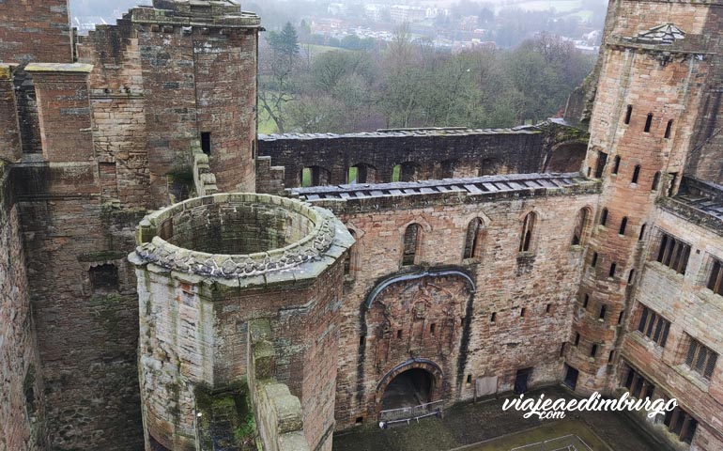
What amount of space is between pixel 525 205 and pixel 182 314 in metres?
12.8

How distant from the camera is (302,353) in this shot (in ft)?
29.1

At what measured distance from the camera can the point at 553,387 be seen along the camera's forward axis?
21.6 m

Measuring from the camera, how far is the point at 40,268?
13680 mm

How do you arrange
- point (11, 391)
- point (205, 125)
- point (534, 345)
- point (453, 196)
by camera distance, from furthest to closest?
point (534, 345)
point (453, 196)
point (205, 125)
point (11, 391)

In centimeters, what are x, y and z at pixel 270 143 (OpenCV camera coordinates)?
(-307, -279, 2133)

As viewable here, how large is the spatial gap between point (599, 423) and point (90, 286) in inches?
620

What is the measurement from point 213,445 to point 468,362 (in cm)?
1292

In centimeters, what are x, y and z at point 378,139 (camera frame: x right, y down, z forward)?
(64, -315, 2303)

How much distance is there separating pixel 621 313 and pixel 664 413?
3219mm

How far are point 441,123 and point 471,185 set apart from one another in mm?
25140

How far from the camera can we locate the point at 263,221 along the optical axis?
33.2 ft

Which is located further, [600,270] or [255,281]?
[600,270]

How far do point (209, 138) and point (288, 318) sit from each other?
7.20 metres

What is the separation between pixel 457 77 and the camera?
45.8 m

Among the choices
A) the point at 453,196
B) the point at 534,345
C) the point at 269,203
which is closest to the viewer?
the point at 269,203

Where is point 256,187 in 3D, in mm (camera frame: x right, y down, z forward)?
(-2792, -1014, 16766)

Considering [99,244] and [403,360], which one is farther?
[403,360]

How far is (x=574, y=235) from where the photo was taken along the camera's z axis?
66.2 ft

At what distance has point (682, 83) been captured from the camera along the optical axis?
693 inches

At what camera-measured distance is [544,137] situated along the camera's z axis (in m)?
26.0

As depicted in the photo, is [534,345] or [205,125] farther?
[534,345]

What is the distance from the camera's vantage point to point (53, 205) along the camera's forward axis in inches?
521
